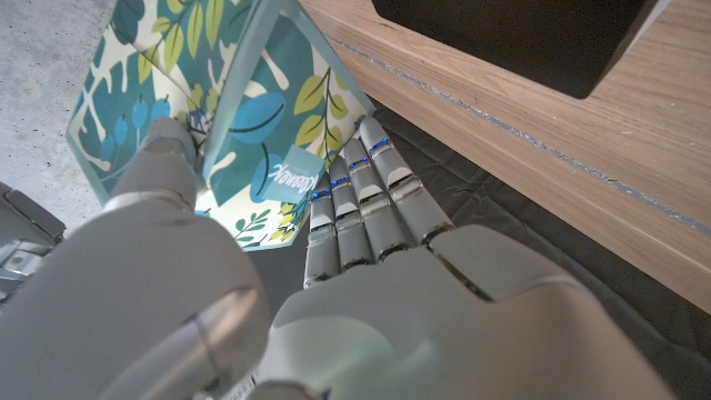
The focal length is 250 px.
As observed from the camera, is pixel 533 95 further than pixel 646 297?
No

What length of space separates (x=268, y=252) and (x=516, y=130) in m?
0.835

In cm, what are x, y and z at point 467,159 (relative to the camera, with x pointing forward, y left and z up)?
(66.2, -31.2, 11.3)

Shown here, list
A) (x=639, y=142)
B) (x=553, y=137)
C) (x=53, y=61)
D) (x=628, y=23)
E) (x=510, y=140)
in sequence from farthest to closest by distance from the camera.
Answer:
(x=53, y=61), (x=510, y=140), (x=553, y=137), (x=639, y=142), (x=628, y=23)

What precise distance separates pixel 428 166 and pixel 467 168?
0.102 m

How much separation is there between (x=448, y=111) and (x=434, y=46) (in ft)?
0.573

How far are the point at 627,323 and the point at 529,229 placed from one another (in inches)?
8.34

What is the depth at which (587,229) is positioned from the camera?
486 millimetres

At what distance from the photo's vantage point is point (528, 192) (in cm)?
54.3

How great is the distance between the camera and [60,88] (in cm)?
65.4

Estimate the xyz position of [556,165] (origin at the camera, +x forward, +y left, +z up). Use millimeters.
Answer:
(374, -310, 56)

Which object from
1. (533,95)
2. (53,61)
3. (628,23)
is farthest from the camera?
(53,61)

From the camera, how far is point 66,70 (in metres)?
0.641

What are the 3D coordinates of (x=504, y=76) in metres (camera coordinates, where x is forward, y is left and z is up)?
(0.296, -0.184, 0.142)

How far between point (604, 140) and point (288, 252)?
2.701ft

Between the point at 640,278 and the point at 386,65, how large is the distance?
0.618m

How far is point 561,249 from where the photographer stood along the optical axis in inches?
20.87

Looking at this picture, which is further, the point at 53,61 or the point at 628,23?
the point at 53,61

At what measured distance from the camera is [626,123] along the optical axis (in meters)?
0.230

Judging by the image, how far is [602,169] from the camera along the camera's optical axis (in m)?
0.307

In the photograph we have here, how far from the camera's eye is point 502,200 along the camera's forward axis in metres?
0.602

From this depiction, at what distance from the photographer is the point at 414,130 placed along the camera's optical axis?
752 millimetres

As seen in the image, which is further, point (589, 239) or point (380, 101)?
point (380, 101)
